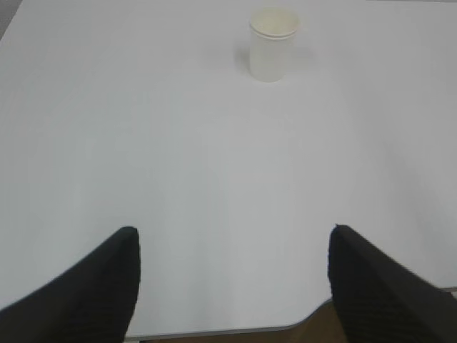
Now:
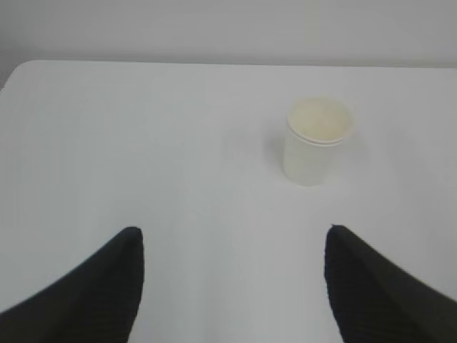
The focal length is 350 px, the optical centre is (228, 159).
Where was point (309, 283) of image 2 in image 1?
[267, 137]
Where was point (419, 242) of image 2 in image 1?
[349, 112]
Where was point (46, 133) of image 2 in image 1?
[57, 46]
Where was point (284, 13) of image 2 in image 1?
out of view
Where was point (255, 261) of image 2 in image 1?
[229, 126]
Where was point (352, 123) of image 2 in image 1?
[299, 22]
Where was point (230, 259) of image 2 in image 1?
[210, 125]
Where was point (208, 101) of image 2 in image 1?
[189, 22]
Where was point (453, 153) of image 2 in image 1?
[383, 56]
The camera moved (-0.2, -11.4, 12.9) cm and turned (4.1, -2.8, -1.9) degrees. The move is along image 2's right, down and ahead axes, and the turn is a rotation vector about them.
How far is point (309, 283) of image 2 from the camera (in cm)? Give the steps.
Match in image 1: (267, 137)
Lens distortion: small
Without the rotation = (267, 137) rotated by (-4.1, 2.8, 1.9) degrees = (285, 164)
Disparity in y = 164 - 283 = -119 px
Pixels from centre = 164 - 159 = 5 px
Depth = (focal length · move down - pixels from centre · move ahead) / disparity = (350 · (-11.4) - 5 · 12.9) / (-119) = (-3990 - 64.5) / (-119) = -4054.5 / (-119) = 34.1 cm
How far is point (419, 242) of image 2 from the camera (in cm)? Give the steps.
Match in image 1: (349, 112)
Lens distortion: small
Without the rotation = (349, 112) rotated by (-4.1, 2.8, 1.9) degrees = (369, 141)
Disparity in y = 141 - 242 = -101 px
Pixels from centre = 141 - 159 = -18 px
Depth = (focal length · move down - pixels from centre · move ahead) / disparity = (350 · (-11.4) - (-18) · 12.9) / (-101) = (-3990 - (-232.2)) / (-101) = -3757.8 / (-101) = 37.2 cm
